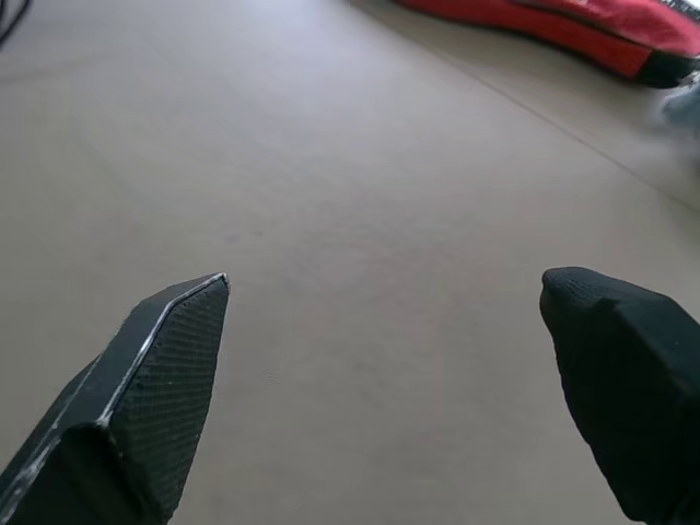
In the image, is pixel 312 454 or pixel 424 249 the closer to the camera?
pixel 312 454

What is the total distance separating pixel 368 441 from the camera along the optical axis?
11.7 centimetres

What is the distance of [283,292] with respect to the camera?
141mm

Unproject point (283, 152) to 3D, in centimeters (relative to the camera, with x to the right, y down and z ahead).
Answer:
(-2.5, -4.5, 17.9)

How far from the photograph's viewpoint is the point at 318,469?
10.9 centimetres

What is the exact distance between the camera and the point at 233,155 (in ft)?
0.567

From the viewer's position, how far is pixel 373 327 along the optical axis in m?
0.140

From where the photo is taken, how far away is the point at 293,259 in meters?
0.149

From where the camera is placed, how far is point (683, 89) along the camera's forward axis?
0.255 m

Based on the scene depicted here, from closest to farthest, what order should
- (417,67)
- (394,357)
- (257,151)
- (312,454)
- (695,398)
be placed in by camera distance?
(695,398)
(312,454)
(394,357)
(257,151)
(417,67)

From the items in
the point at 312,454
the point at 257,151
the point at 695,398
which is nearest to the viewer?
the point at 695,398

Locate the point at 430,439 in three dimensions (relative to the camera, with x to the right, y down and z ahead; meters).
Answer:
(0.024, 0.049, 0.119)

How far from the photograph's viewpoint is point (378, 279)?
152 millimetres

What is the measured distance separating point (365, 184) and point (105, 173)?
99 millimetres

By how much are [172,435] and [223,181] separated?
0.115 meters

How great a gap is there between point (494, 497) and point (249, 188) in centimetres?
12.8

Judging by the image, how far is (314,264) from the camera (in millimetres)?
150

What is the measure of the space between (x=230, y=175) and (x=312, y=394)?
0.091m

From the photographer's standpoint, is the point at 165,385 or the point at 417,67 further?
the point at 417,67

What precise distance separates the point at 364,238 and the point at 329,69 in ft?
0.341

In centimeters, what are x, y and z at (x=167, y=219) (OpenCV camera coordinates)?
(-6.2, -1.4, 15.1)

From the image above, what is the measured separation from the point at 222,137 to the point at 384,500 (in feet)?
0.474

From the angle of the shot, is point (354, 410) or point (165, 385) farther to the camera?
point (354, 410)
